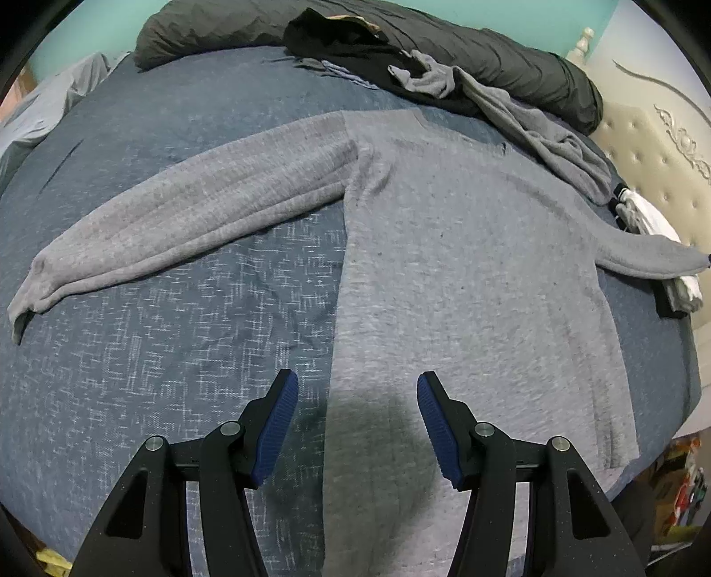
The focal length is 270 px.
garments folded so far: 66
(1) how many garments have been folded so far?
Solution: 66 garments
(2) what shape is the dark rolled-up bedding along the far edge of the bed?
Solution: long and tube-like
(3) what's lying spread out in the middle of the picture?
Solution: it's a grey long-sleeved top laid out flat.
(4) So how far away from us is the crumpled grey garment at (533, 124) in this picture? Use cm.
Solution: 44.1 centimetres
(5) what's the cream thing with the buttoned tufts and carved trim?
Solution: a padded headboard
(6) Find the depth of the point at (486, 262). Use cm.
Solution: 27.7 centimetres
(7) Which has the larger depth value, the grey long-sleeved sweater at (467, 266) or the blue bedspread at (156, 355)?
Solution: The grey long-sleeved sweater
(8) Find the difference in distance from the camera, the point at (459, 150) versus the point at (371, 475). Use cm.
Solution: 19.3 centimetres
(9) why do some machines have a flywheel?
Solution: a flywheel stores spinning energy so the machine runs more smoothly.
